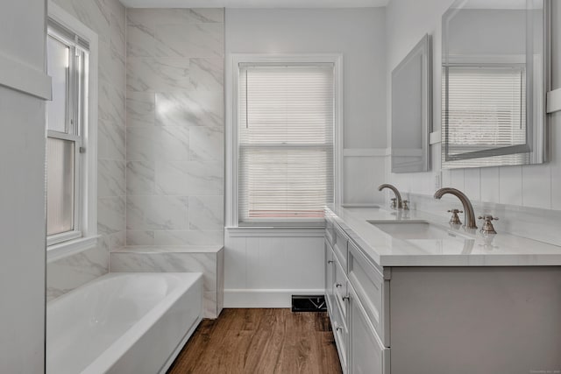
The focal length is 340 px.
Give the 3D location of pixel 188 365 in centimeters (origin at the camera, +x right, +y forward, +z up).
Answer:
(-56, 207, -108)

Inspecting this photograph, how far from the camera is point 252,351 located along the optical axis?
223 cm

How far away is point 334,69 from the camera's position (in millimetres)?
2986

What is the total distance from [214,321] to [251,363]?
74 cm

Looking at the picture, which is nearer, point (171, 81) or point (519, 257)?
point (519, 257)

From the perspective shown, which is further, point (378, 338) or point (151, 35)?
point (151, 35)

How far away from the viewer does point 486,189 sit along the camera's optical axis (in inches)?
58.7

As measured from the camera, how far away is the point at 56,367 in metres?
1.88

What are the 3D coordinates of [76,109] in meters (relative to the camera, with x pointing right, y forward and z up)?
(-1.46, 2.47, 0.56)

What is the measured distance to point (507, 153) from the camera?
1.31 metres

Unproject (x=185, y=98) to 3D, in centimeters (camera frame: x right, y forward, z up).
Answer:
(-83, 300, 77)

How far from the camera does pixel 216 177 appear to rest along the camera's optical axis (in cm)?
300

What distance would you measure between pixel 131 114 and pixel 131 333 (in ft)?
6.54

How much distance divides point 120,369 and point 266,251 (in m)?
1.67

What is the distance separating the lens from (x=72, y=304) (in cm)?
219

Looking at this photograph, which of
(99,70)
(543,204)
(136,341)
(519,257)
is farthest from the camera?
(99,70)

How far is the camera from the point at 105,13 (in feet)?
8.82

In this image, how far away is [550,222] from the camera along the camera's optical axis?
1126 mm

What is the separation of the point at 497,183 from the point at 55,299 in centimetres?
250

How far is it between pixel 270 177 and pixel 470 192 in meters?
1.73

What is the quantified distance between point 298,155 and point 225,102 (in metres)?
0.78

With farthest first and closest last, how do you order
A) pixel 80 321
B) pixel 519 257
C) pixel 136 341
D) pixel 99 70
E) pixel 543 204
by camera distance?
pixel 99 70
pixel 80 321
pixel 136 341
pixel 543 204
pixel 519 257

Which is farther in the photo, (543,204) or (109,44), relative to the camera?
(109,44)
